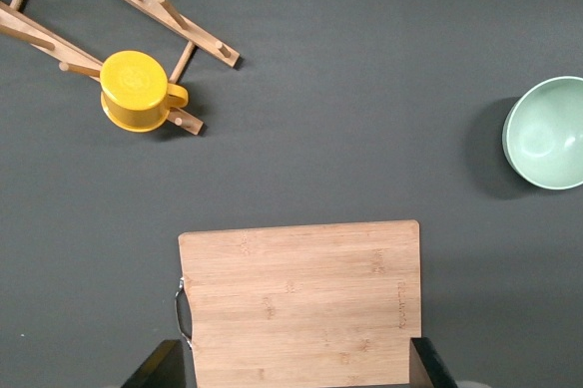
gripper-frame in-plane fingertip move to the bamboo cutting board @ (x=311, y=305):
1 centimetre left; 10 centimetres down
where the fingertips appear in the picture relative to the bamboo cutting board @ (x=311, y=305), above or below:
below
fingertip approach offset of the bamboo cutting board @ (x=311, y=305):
37 centimetres
